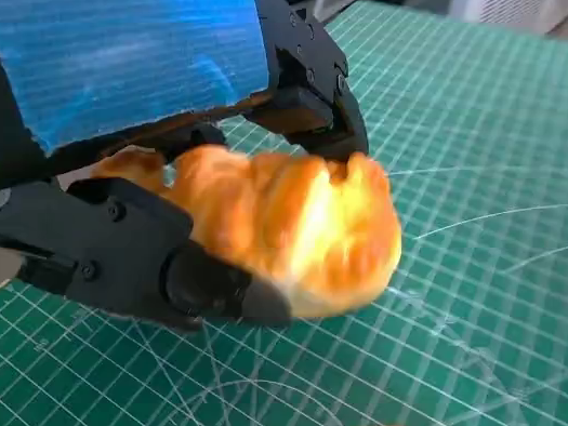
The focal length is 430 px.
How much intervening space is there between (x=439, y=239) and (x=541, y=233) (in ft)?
0.15

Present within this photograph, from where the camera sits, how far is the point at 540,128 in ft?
0.79

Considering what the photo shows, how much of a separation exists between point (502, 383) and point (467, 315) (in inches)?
1.03

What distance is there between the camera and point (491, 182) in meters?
0.21

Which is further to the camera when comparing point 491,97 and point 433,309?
point 491,97

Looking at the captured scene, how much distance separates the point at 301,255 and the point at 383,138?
135mm

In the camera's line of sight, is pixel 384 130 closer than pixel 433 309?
No

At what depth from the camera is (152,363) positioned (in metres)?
0.15

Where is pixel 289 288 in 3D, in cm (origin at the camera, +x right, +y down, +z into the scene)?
(0.1, 2.1, 12.0)

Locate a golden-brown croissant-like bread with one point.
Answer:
(286,225)

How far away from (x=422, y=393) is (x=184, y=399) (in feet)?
0.26

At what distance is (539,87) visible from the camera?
0.27 m

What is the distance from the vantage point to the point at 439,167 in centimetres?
21.7

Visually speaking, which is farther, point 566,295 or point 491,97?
point 491,97

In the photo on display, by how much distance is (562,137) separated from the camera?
0.23 meters

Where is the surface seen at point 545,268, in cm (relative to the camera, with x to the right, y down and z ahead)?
(10.8, 2.3, 17.5)

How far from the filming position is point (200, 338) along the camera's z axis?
152 mm

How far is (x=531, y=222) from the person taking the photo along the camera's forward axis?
0.630ft
